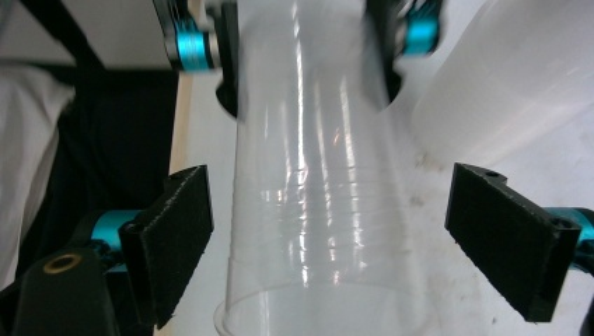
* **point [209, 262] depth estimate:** 19.7 centimeters
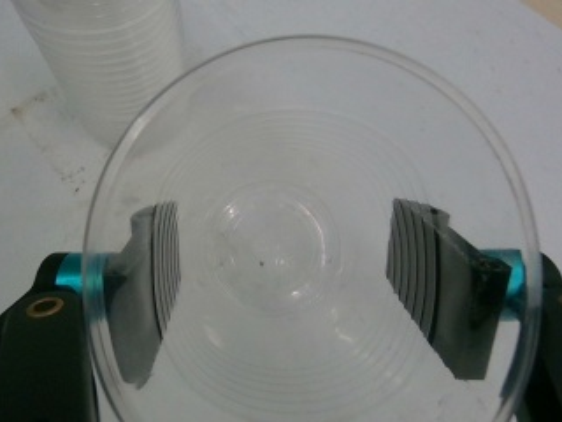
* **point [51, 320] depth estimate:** 5.9 centimeters
